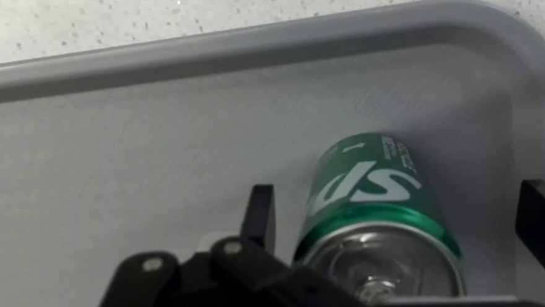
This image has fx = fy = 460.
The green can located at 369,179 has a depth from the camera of 161 mm.
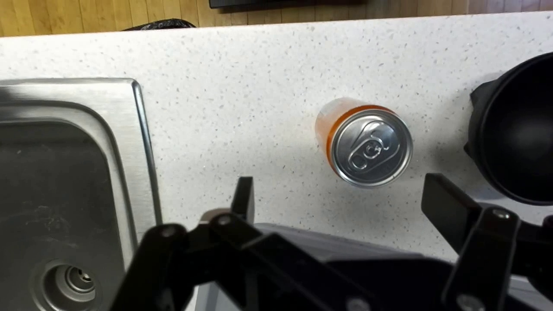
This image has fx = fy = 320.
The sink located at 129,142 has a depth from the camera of 317 mm.
